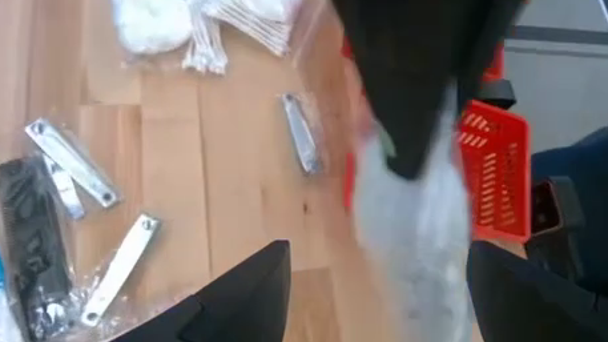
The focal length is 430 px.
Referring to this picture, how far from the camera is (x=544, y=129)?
1.54m

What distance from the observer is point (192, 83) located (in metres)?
0.38

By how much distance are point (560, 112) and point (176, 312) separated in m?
1.85

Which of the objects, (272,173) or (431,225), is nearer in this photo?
(431,225)

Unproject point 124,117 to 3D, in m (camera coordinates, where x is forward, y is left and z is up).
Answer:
(0.354, 0.140, 0.041)

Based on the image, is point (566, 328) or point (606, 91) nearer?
point (566, 328)

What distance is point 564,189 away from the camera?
34.5 centimetres

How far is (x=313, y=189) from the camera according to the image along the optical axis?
1.188 feet

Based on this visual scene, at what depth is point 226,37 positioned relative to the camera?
15.69 inches

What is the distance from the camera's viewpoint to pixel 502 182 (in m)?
0.36

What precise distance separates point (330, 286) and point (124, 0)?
0.932 feet

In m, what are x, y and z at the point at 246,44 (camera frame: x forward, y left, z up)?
(0.400, 0.050, 0.114)

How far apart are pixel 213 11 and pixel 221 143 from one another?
0.386 feet

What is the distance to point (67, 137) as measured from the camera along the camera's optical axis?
13.29 inches

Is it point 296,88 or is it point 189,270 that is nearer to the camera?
point 189,270

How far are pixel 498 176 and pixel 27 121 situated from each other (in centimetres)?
37.8

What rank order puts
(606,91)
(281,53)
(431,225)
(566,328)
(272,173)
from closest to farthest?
(566,328)
(431,225)
(272,173)
(281,53)
(606,91)

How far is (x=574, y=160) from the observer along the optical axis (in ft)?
2.22

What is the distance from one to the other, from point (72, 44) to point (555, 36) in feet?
6.30

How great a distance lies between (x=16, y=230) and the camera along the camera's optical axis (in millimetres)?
307

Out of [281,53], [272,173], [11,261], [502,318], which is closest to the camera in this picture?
[502,318]

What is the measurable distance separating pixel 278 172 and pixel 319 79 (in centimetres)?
10.2

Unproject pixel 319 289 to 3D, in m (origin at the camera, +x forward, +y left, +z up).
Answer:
(0.333, -0.013, -0.092)
